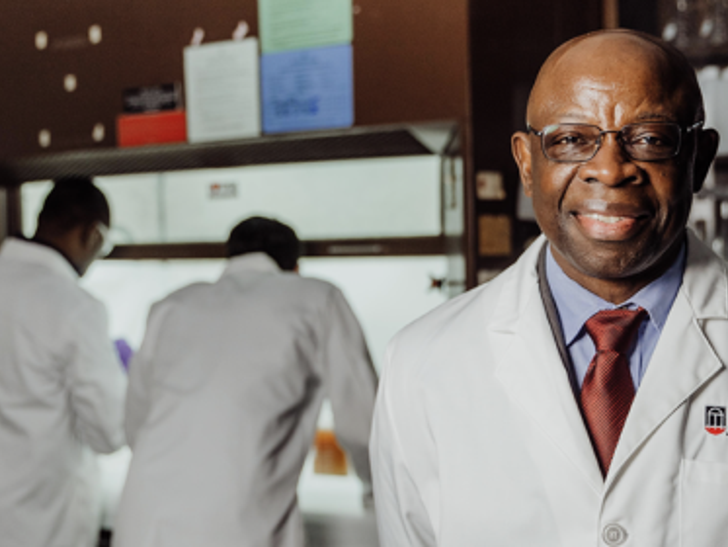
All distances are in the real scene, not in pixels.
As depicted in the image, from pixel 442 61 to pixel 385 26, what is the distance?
169 millimetres

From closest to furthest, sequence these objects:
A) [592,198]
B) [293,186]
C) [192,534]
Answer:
[592,198] < [192,534] < [293,186]

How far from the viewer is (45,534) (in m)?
2.29

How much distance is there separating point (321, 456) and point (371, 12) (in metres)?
1.14

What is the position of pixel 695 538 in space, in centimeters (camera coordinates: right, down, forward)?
(35, 28, 96)

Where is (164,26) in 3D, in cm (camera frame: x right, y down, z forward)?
(-49, -61, 234)

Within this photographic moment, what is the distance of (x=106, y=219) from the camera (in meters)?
2.49

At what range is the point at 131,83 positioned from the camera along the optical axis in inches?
93.1

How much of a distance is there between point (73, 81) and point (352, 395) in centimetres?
112

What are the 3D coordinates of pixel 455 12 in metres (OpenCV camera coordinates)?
(0.20, -0.55, 1.98)

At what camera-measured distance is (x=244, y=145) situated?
2.29 meters

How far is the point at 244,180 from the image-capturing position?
8.21ft

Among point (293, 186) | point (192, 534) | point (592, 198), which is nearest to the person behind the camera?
point (592, 198)

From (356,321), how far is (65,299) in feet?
2.34

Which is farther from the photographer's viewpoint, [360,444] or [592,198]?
[360,444]

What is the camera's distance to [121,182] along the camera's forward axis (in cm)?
266

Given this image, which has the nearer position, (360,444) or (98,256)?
(360,444)

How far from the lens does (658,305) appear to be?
1058mm

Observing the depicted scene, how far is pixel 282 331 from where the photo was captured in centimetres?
204

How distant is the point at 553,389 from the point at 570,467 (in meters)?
0.09

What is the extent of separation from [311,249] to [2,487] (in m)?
0.93

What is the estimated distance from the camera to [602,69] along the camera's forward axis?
966 millimetres
